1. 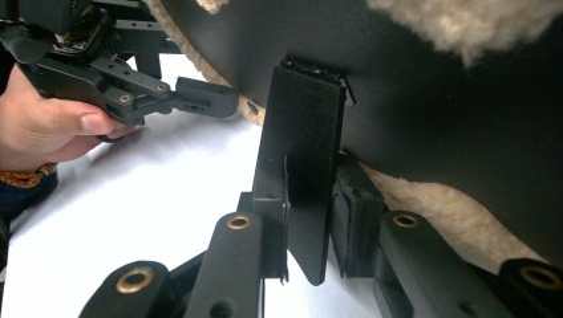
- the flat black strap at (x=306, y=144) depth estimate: 9.0 cm
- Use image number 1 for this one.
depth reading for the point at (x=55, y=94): 17.9 cm
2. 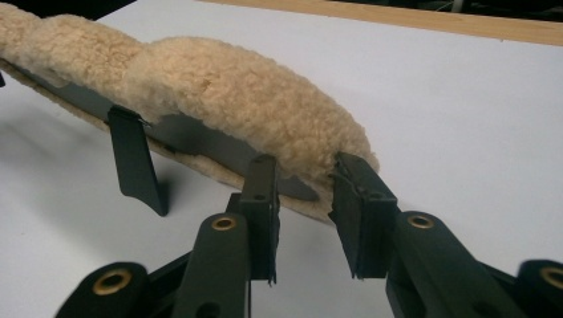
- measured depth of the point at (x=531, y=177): 19.0 cm
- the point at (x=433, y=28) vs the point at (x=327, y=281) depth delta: 21.0 cm
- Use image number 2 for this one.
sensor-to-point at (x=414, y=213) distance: 7.3 cm
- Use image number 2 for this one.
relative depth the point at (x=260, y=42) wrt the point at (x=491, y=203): 18.3 cm
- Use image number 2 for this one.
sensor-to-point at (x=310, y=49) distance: 33.8 cm
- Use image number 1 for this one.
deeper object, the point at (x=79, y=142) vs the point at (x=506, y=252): the point at (x=79, y=142)
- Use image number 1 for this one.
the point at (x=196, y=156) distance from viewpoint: 21.5 cm
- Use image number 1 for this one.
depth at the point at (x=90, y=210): 23.1 cm
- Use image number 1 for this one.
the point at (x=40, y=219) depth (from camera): 25.5 cm
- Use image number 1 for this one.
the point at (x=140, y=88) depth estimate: 17.5 cm
